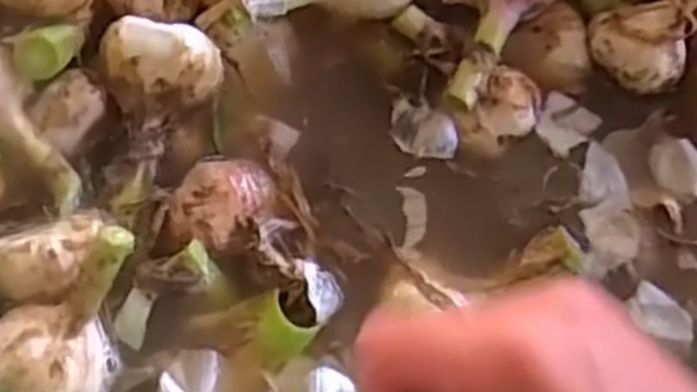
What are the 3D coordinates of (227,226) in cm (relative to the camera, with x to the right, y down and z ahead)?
(-5.7, 1.4, 39.5)

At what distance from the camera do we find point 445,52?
16.99 inches

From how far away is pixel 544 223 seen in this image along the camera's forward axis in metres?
0.42

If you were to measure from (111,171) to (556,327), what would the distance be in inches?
9.24

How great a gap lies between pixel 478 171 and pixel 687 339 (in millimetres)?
117

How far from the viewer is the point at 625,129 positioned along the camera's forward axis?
1.467ft

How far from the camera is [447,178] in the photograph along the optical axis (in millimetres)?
426

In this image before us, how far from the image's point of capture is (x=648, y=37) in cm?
43.3

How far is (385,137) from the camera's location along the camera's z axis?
1.386 feet

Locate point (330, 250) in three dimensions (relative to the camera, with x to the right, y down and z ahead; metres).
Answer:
(-0.010, 0.025, 0.409)

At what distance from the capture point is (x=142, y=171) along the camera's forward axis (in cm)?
39.9

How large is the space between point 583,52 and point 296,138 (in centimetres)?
15.5

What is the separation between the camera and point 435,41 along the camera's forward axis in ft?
1.41

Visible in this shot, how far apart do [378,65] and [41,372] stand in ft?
0.71

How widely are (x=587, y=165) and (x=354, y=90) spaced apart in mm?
118

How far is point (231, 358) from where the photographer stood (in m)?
0.39

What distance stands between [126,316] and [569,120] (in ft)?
0.78

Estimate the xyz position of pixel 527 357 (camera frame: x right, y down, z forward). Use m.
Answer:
(0.044, 0.040, 0.232)
